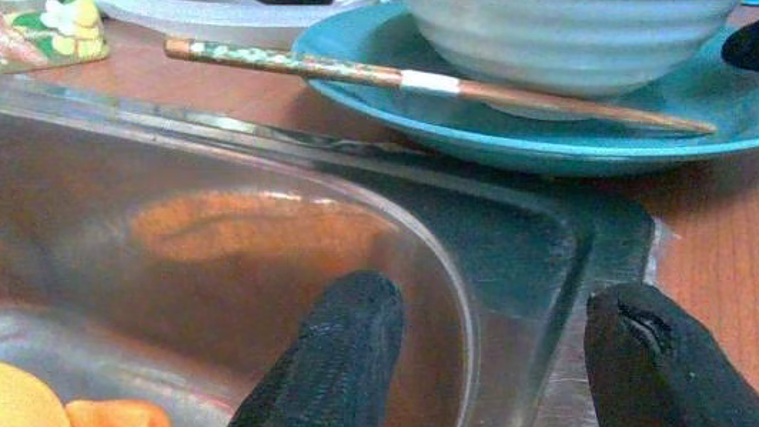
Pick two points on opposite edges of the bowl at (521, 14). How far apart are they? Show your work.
Real span: about 12.5 cm
Endpoints: (410, 11), (726, 22)
Apparent span = sqrt((726 - 410)^2 + (22 - 11)^2) = 316 px
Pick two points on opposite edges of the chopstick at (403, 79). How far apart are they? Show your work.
Real span: about 22.5 cm
Endpoints: (164, 45), (712, 124)
Apparent span = sqrt((712 - 164)^2 + (124 - 45)^2) = 554 px
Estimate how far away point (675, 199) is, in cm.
22.0
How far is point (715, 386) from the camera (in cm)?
6.8
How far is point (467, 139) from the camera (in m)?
0.18
